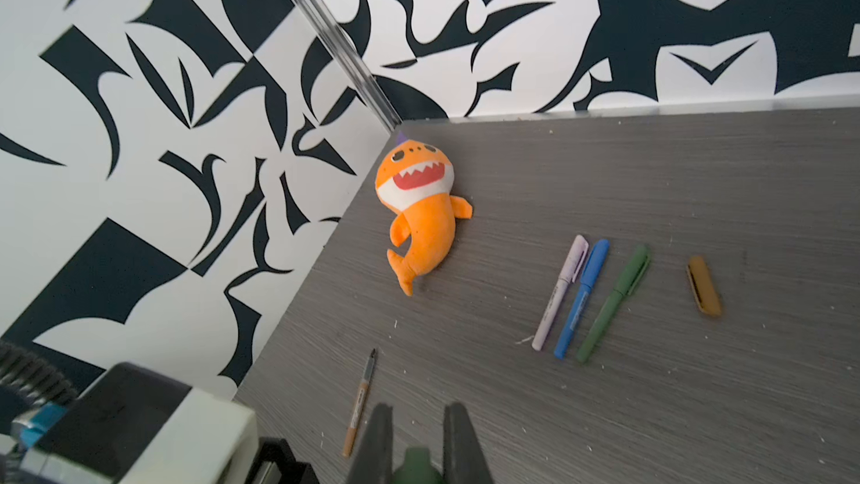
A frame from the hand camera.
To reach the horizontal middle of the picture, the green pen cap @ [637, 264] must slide left.
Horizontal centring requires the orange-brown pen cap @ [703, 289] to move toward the left.
